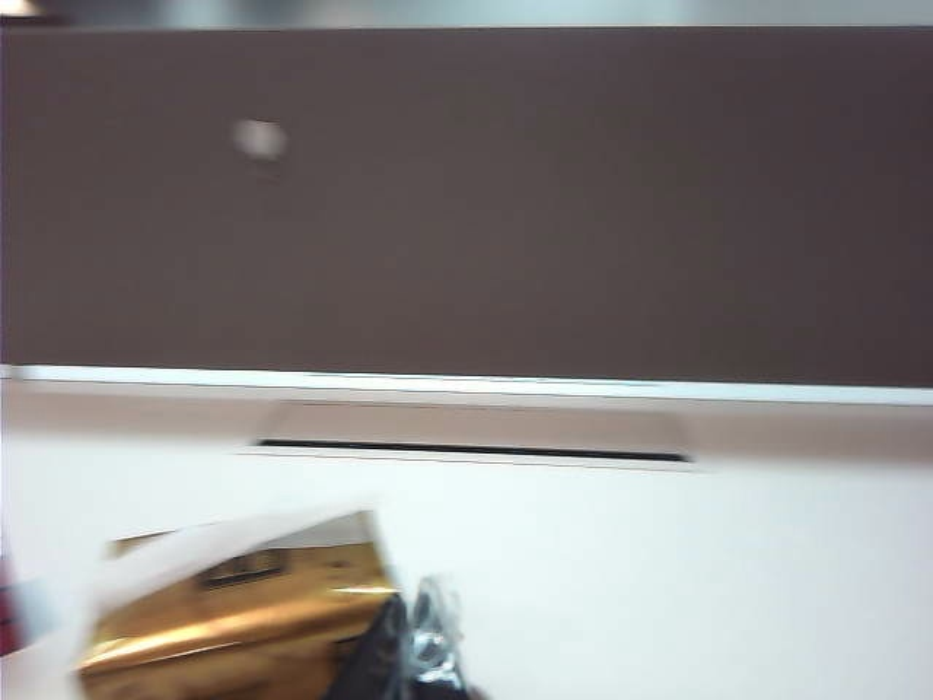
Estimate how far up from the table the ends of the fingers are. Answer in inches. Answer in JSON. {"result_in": 7.8}
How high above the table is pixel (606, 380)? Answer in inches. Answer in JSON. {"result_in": 0.8}
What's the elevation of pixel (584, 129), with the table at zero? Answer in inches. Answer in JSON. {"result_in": 10.3}
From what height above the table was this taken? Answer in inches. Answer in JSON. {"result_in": 10.4}
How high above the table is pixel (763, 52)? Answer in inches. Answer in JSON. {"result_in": 12.6}
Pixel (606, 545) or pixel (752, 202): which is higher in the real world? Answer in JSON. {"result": "pixel (752, 202)"}
